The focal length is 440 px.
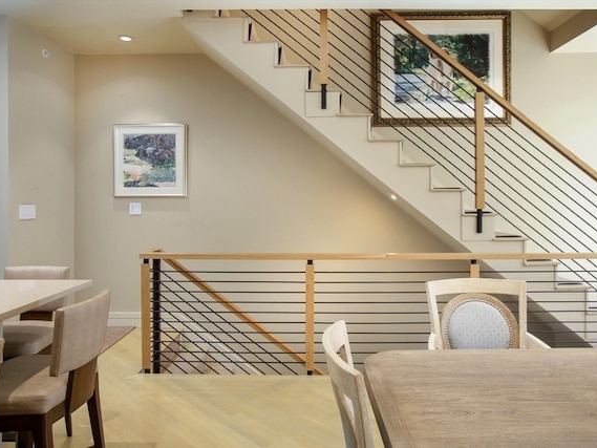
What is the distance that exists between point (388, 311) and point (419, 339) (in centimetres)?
46

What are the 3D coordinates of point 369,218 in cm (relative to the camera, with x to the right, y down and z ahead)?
(75, -6, 463)

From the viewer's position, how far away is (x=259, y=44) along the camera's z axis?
11.6 feet

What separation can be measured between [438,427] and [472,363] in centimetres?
52

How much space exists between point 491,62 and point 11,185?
4.65 metres

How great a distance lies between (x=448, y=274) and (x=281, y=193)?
1.94 meters

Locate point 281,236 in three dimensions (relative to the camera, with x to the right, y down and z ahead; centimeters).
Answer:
(-18, 13, 467)

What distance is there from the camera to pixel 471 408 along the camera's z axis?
1.11 meters

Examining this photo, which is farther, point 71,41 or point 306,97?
point 71,41

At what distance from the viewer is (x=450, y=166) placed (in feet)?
15.1

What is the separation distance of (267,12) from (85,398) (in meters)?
4.03

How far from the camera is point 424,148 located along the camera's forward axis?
458 cm

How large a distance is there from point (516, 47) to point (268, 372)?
4293 millimetres

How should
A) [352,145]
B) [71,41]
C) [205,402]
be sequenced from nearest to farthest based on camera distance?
[205,402] → [352,145] → [71,41]

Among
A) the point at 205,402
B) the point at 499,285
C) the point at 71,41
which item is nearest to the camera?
the point at 499,285

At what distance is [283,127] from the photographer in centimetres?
461

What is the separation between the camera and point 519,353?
1.58m

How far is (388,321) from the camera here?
4.70 m

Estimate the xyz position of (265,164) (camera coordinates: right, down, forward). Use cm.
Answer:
(-34, -63, 463)

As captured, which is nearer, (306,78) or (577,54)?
(306,78)

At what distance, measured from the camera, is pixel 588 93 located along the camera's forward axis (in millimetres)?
4513

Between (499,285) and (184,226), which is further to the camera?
(184,226)

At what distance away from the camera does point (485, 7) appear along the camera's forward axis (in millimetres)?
3389
